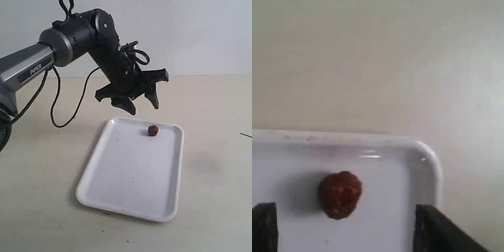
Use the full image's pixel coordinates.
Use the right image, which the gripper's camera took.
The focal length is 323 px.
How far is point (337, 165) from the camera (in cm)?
19.0
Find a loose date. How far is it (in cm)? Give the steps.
Location: (341, 194)
Edge pixels: (340, 172), (340, 219)
Apparent size = 219 - 172 = 47 px
Actual size ≈ 2.6 cm
Depth = focal length * actual size / apparent size = 323 * 2.6 / 47 = 17.9 cm
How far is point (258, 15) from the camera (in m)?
0.17
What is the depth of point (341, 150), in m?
0.19
